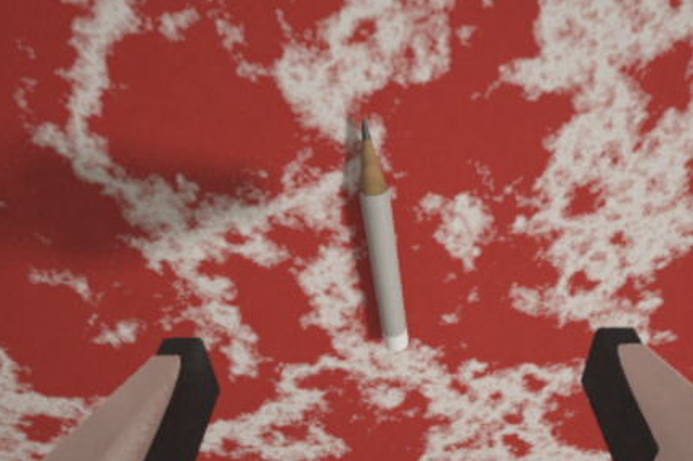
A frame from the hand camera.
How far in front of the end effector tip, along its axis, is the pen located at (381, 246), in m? around 0.079 m
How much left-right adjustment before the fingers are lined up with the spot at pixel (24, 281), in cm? left: 14.3 cm
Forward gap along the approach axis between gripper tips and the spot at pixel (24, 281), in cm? around 8.3 cm
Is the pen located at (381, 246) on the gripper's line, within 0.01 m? no
